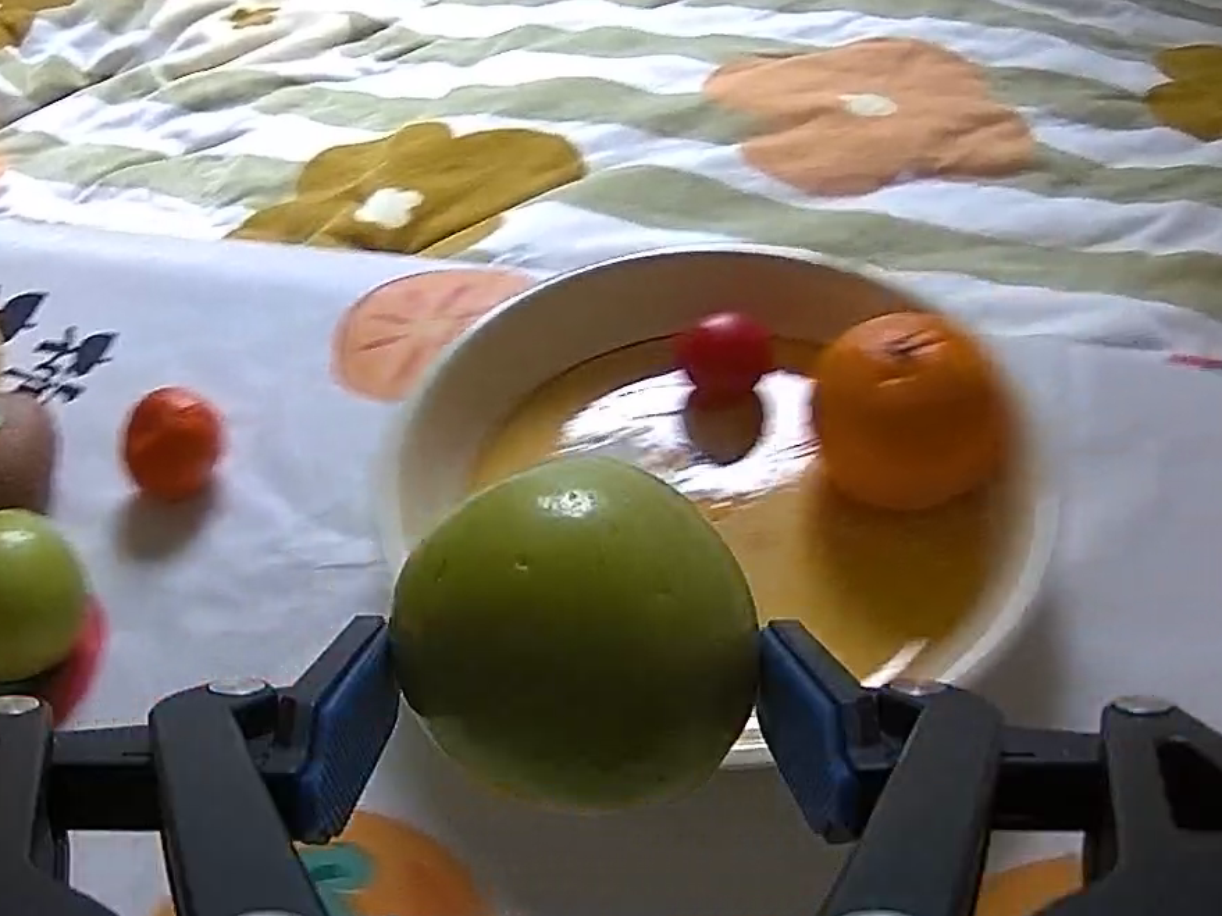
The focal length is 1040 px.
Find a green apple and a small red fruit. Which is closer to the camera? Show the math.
Green apple: at (573, 620), depth ≈ 12.1 cm
Small red fruit: at (729, 350), depth ≈ 34.0 cm
Compare the depths: 12.1 < 34.0
Answer: green apple
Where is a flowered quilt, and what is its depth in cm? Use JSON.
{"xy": [1053, 131], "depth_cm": 80.4}
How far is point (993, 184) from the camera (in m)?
0.761
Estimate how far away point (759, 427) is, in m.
0.340
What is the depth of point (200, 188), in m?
0.914
